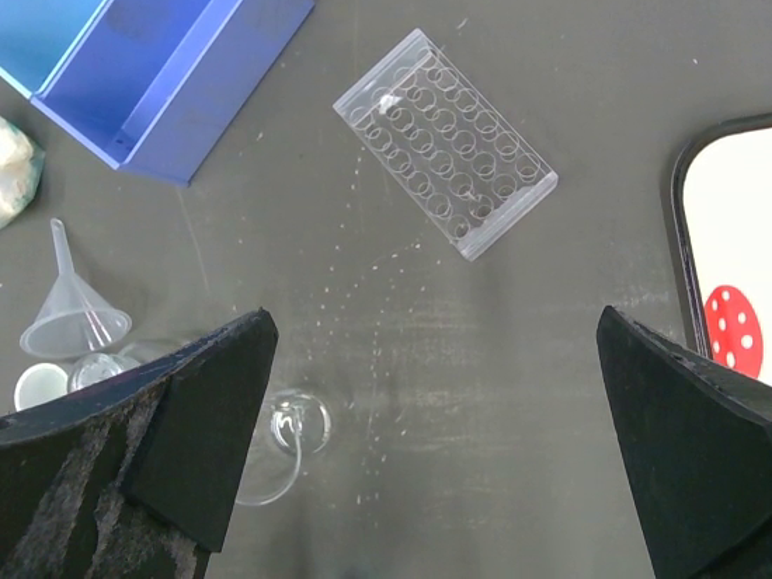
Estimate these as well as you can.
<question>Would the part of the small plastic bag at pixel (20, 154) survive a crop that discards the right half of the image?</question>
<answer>yes</answer>
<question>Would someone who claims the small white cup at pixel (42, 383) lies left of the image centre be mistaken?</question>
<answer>no</answer>
